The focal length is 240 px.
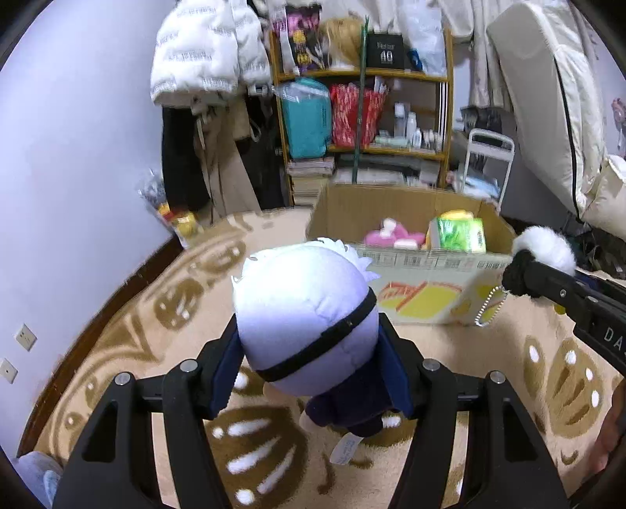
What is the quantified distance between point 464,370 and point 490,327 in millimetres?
79

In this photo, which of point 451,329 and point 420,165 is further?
point 420,165

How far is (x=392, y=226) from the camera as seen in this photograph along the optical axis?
0.320 metres

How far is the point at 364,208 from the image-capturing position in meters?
0.331

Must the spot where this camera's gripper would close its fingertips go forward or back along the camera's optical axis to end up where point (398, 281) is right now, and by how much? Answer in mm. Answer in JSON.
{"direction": "forward", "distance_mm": 91}

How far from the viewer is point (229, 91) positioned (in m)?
0.600

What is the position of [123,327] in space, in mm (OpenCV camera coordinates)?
(-290, 112, 281)

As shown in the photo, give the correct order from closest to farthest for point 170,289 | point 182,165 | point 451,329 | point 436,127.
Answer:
point 451,329 < point 170,289 < point 182,165 < point 436,127

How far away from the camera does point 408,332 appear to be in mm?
254

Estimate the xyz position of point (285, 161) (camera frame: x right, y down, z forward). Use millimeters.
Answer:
(-103, -408, 990)

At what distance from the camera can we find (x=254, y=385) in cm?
21.6

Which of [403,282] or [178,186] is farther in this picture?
[178,186]

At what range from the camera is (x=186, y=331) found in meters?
0.282

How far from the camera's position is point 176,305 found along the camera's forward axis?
1.046 ft

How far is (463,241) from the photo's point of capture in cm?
24.1

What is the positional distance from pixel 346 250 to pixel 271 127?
1094 millimetres

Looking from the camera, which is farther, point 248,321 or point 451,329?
point 451,329

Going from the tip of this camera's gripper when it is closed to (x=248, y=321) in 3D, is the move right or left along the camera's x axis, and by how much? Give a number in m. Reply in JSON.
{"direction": "left", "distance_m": 0.024}

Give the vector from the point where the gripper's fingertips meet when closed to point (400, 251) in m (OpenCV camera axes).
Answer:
(0.078, -0.038, 0.068)

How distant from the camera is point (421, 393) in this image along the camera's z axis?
0.062 metres

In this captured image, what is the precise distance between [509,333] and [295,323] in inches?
12.31

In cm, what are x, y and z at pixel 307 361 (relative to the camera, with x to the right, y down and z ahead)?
(-0.1, 4.0, 8.4)

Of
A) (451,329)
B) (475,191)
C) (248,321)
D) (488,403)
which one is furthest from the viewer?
(475,191)

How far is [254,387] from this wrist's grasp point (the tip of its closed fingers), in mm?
140

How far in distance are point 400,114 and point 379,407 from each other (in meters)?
1.031

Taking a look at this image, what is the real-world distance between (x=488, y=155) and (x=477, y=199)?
54.4cm

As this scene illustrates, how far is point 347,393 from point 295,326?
0.040 m
